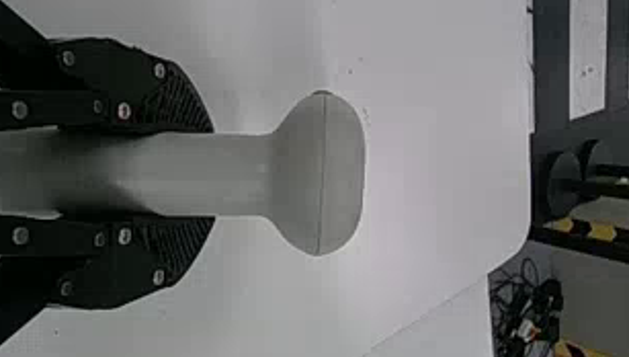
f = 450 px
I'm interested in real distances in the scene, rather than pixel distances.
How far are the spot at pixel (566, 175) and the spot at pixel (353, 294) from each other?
202.3 centimetres
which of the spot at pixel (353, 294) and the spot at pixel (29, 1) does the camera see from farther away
The spot at pixel (353, 294)
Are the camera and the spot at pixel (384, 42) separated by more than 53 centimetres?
No
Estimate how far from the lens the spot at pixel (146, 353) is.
24.4 centimetres
